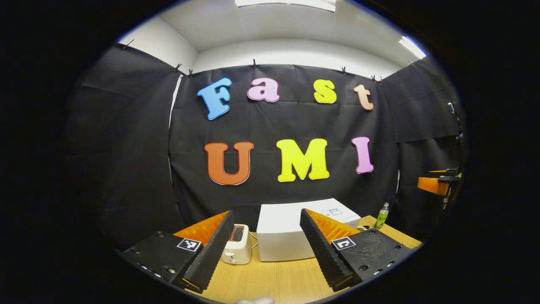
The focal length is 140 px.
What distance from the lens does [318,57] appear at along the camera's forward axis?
0.846 meters

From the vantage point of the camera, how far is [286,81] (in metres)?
0.805

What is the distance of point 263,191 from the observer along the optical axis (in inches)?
29.59

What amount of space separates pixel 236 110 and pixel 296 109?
372mm

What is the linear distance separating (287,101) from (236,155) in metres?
0.496

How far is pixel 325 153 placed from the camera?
803 mm

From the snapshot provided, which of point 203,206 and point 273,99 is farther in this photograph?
point 273,99

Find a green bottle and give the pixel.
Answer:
[382,215]

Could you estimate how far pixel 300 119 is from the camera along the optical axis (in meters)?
0.797

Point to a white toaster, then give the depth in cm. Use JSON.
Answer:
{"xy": [238, 244], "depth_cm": 36.8}

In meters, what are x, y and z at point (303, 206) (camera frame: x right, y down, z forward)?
(0.155, 0.269, 0.556)

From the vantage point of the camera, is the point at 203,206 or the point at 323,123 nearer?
the point at 203,206

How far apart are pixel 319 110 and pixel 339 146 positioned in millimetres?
298

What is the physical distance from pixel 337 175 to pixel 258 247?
67.5 centimetres

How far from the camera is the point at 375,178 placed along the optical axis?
0.743 meters

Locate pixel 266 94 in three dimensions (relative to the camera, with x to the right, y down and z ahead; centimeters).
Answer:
(-1.4, -43.1, 78.8)

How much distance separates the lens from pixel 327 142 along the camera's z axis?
2.646 feet

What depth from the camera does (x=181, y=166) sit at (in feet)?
2.278
